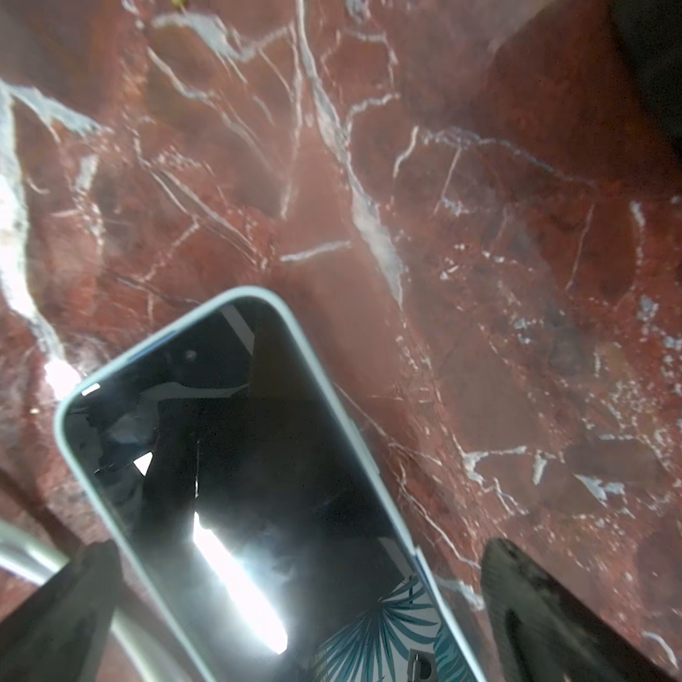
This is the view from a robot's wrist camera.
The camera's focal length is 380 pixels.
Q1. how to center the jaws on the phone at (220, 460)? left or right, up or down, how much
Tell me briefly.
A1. Translate 0.024 m to the left and 0.002 m up.

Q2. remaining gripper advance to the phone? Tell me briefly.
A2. About 0.028 m, forward only.

